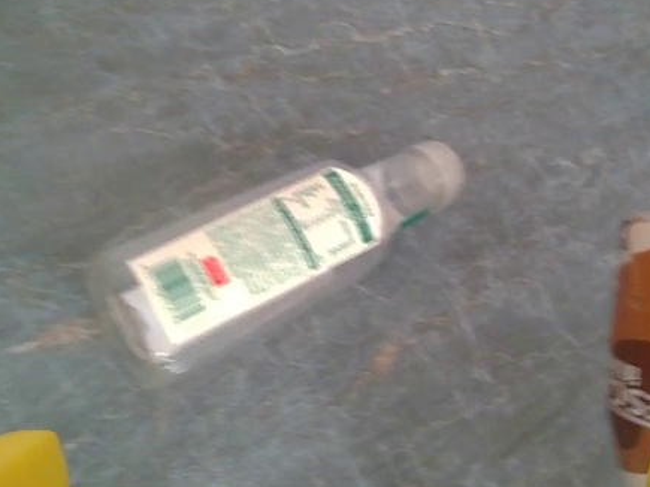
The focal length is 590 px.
In centimeters, how far is the white-green bottle from the fingertips along x, y and z, given camera axes x right, y down, z forward? Positive values mean it lies in that axis's positive direction from the fingertips. -3.4, -3.0, 15.9
